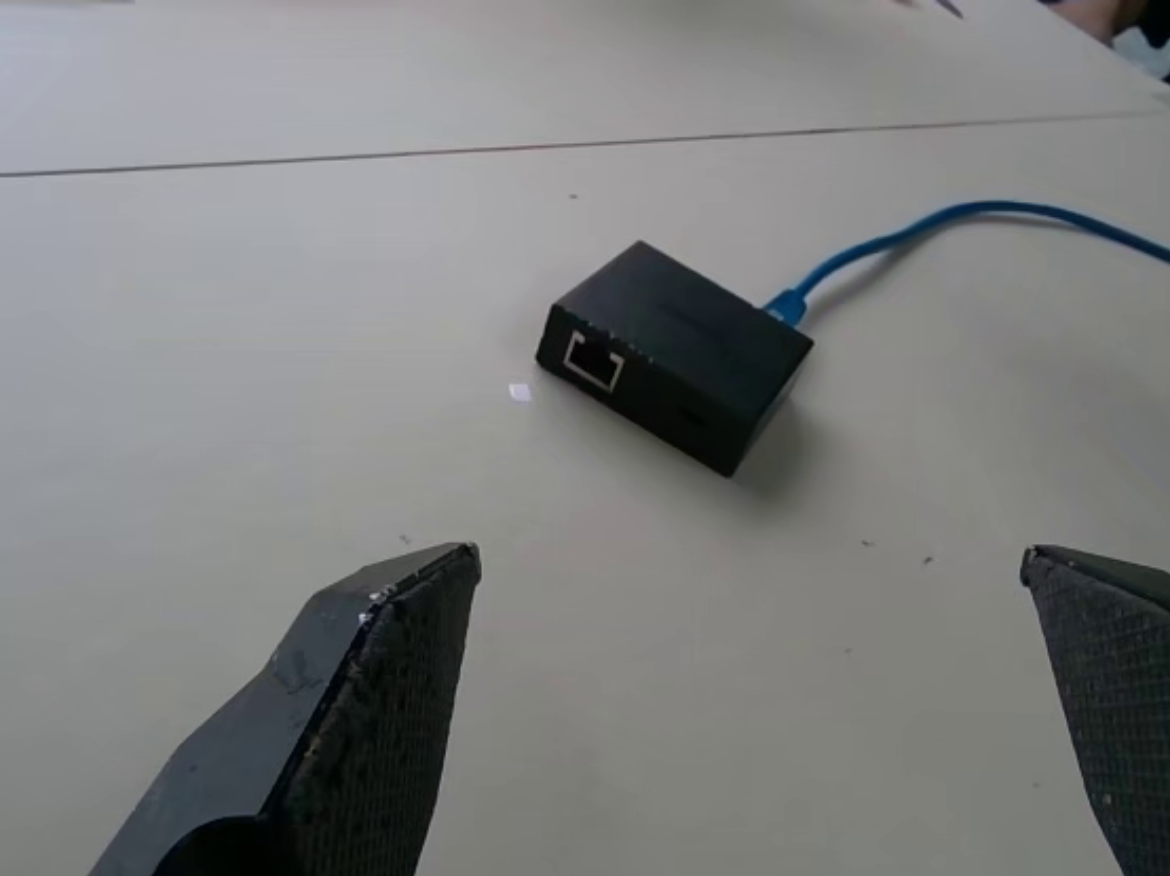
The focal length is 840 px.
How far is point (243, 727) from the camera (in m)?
0.063
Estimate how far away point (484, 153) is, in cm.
26.2
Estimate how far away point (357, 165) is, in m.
0.236
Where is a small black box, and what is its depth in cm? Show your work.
Location: (659, 343)
Edge pixels: (571, 292), (773, 410)
Size in pixels = √((773 − 571)² + (410 − 292)²) = 234 px
Physical size ≈ 5.8 cm
Depth = focal length × physical size ÷ size in pixels = 840 × 5.8 ÷ 234 = 20.8 cm
